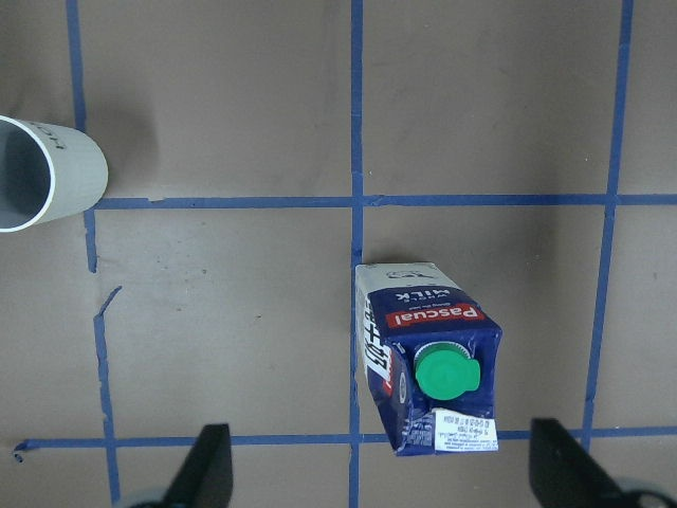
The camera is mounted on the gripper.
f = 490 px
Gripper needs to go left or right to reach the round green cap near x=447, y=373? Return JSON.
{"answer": "right"}
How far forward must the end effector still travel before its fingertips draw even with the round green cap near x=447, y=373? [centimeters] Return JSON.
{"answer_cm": 11.7}
